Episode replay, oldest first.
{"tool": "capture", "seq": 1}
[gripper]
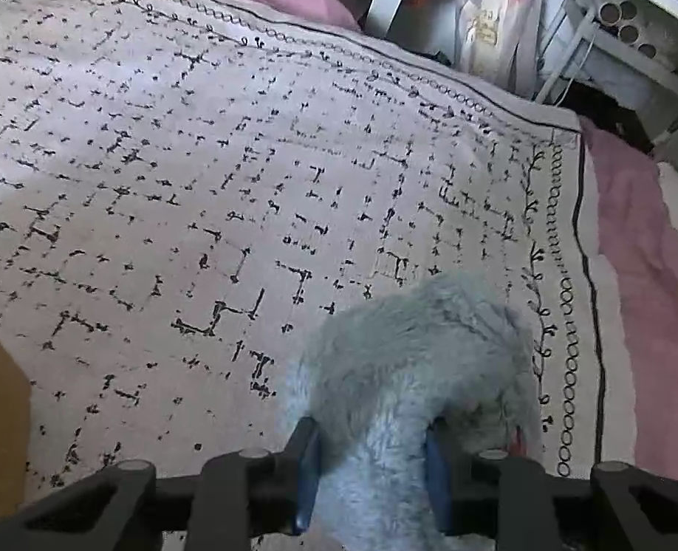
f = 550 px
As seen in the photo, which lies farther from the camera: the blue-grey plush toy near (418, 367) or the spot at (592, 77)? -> The spot at (592, 77)
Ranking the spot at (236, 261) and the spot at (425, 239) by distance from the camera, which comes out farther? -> The spot at (425, 239)
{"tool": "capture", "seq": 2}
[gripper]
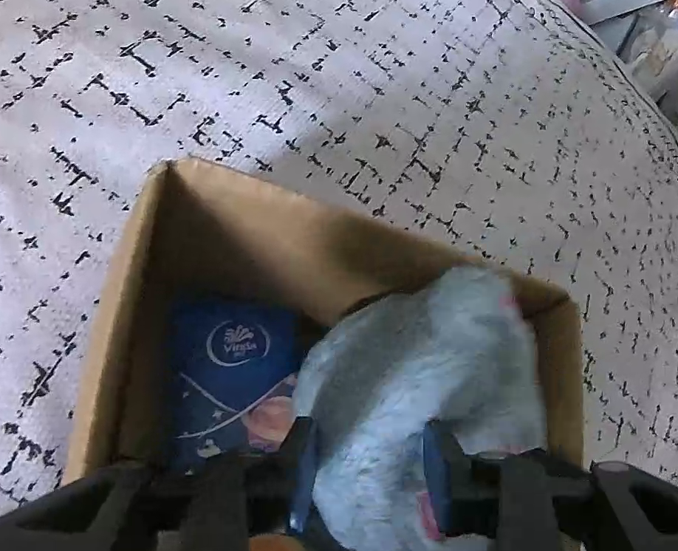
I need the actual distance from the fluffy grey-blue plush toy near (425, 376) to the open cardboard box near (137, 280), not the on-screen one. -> 3 in
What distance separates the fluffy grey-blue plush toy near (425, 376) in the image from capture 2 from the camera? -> 6 in
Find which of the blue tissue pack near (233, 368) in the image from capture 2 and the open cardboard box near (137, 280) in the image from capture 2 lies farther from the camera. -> The blue tissue pack
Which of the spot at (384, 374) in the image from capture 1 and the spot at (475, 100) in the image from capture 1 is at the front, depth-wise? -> The spot at (384, 374) in the image from capture 1
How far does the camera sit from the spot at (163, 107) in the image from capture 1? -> 17 in
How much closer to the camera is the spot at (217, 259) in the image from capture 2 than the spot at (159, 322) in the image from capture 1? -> 4 in
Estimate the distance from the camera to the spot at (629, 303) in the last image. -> 15 in
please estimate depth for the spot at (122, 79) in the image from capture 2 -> 10 in
